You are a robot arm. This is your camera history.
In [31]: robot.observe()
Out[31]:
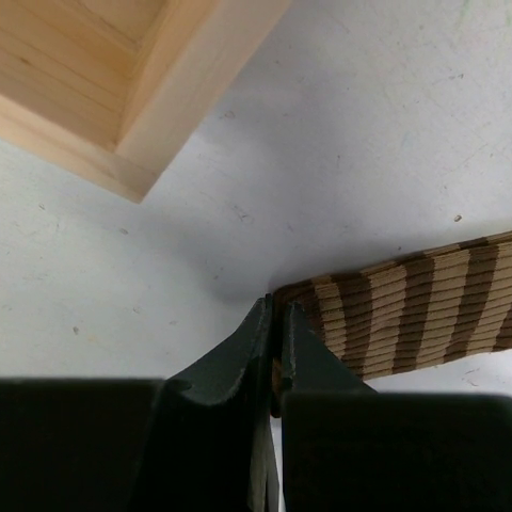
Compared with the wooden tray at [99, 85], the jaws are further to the right in the image.
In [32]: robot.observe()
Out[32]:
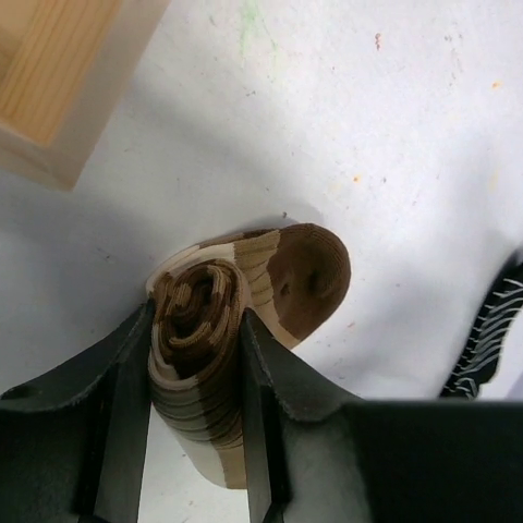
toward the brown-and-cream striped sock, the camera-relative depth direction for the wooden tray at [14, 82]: farther
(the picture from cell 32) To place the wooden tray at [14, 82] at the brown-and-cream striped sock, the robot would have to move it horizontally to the right in the image.
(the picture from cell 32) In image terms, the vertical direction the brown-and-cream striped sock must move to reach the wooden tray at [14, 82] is up.
